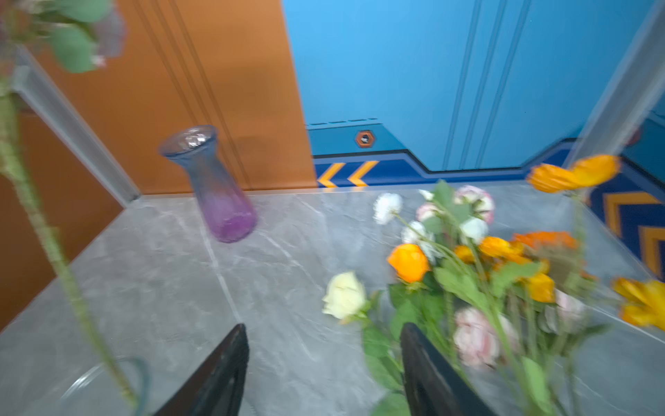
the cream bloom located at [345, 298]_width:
2.7 in.
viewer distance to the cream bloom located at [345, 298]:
13.9 in.
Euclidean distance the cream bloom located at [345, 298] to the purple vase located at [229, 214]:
11.5 in.
